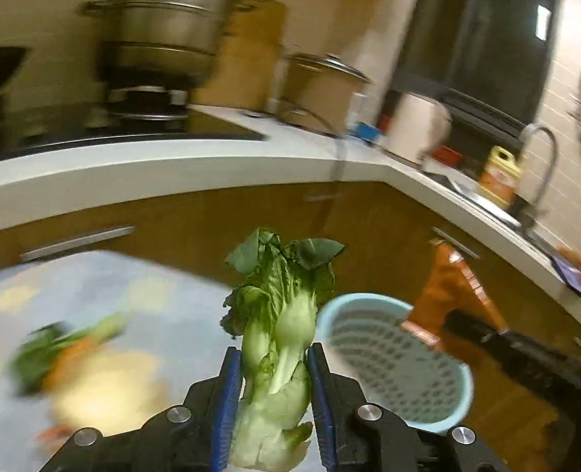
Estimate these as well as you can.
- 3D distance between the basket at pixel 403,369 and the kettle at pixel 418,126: 0.73 meters
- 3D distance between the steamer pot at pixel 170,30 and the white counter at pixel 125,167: 0.33 meters
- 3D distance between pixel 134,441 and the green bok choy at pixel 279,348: 0.06 meters
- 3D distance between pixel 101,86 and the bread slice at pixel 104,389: 0.58 meters
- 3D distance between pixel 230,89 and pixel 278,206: 0.59 meters
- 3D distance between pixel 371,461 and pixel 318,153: 0.60 meters
